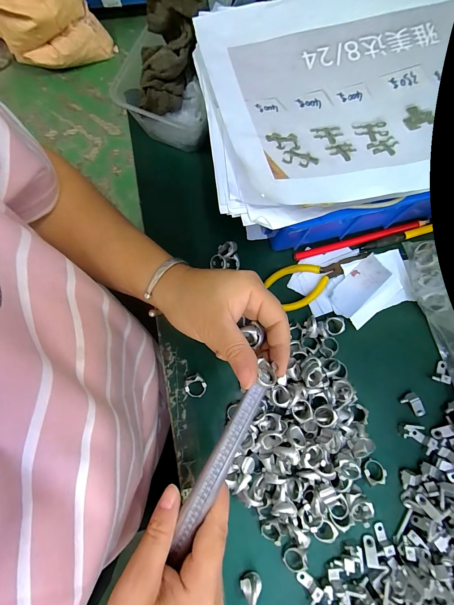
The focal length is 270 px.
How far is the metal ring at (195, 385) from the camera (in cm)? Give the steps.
Edge pixels: (197, 373), (197, 398)
Physical span ≈ 2.6 cm
Apparent span = 398 − 373 = 25 px
Depth = focal length × physical span ÷ apparent span = 270 × 2.6 ÷ 25 = 28.1 cm
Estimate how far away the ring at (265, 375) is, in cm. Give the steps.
Edge pixels: (265, 358), (265, 387)
Physical span ≈ 2.1 cm
Apparent span = 387 − 358 = 29 px
Depth = focal length × physical span ÷ apparent span = 270 × 2.1 ÷ 29 = 19.6 cm
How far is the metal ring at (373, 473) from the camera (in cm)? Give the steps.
Edge pixels: (371, 458), (371, 486)
Physical span ≈ 2.7 cm
Apparent span = 486 − 458 = 28 px
Depth = focal length × physical span ÷ apparent span = 270 × 2.7 ÷ 28 = 26.0 cm
